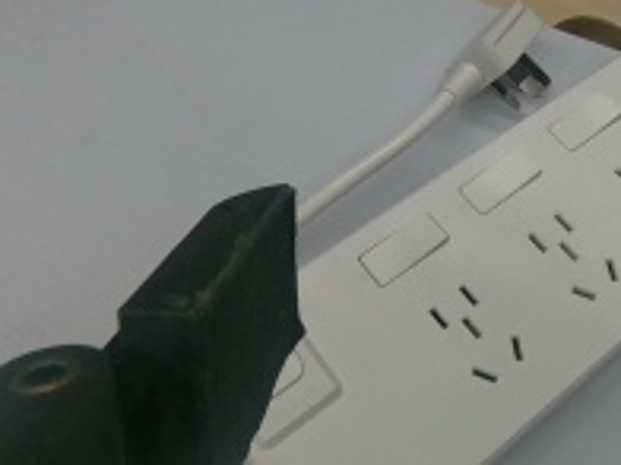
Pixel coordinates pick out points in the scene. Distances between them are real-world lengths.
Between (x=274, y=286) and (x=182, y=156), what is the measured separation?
20.8 centimetres

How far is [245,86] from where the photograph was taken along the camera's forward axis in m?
0.30

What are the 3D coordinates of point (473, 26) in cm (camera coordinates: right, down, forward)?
(7.5, -9.5, 30.6)

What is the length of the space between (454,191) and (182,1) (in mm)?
170

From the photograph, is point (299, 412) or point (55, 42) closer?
point (299, 412)

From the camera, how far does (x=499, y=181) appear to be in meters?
0.24

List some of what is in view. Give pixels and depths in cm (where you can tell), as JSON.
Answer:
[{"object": "white cord", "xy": [384, 150]}, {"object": "strip", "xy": [518, 286], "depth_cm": 22.1}]

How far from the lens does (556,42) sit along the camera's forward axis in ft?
0.97

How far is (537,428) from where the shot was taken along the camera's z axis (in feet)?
0.74

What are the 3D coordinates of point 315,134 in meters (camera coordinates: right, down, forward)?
(0.003, -0.041, 0.289)

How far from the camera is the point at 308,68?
30.5 cm

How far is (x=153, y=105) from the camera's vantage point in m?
0.30

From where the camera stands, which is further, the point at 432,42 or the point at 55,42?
the point at 55,42

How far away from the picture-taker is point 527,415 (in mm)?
203

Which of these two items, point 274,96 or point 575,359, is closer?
point 575,359

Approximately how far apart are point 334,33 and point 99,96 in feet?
0.34

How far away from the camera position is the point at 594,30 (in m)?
0.33

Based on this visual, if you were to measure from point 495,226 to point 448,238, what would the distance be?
0.02 metres
